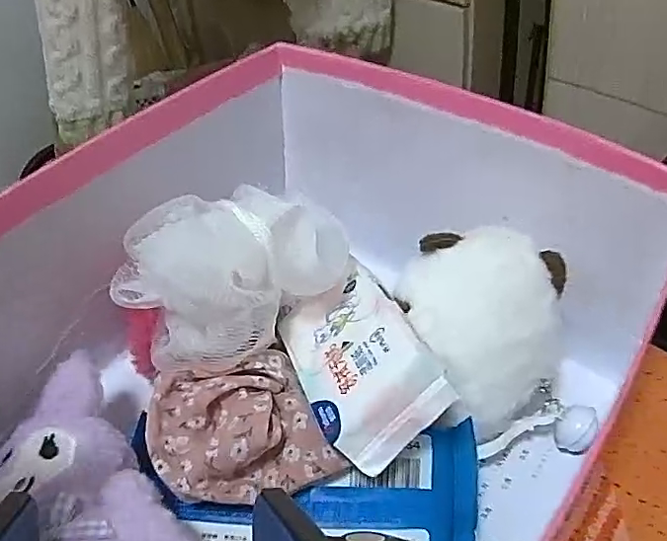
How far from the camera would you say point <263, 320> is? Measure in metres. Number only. 0.258
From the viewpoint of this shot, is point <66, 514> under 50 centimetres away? Yep
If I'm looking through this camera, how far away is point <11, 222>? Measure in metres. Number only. 0.245
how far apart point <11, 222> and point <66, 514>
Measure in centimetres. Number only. 10.7
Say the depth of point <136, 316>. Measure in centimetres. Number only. 29.8
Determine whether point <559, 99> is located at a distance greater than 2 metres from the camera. Nope
